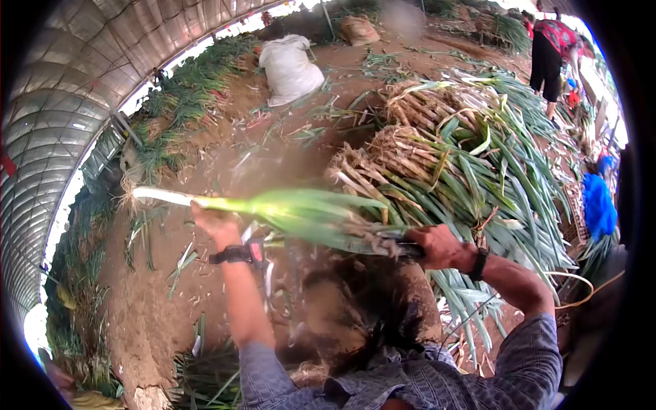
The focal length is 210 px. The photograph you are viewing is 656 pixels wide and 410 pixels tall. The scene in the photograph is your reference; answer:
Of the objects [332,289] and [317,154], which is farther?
[317,154]

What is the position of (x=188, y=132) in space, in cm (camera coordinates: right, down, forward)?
(-126.1, -64.5, 175.3)

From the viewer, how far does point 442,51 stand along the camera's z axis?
6.085ft

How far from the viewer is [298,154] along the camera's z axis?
1.44m

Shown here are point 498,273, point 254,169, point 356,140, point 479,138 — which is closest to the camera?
point 498,273

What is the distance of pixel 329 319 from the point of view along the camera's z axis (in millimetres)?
460

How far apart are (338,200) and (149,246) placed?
1.92 metres

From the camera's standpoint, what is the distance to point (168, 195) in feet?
1.39

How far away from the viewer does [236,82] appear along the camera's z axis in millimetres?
1795

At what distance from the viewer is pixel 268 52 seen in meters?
1.41

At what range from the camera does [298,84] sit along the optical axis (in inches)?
69.58

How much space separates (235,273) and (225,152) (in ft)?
5.15

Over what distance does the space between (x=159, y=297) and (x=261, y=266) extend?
1.45 meters

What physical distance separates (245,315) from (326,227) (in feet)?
0.93

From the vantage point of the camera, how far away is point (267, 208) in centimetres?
48.4

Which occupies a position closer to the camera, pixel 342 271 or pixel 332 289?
pixel 332 289

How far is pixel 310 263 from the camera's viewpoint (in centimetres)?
102.4

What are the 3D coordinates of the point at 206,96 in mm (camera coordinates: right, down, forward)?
(-1115, -1041, 1784)

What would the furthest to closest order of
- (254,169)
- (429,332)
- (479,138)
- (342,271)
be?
(254,169), (342,271), (479,138), (429,332)

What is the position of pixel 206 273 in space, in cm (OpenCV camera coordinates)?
(-69.2, 49.6, 115.7)

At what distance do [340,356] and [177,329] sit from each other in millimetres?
1225

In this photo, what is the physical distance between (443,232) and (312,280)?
0.34m

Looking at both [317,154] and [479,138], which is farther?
[317,154]
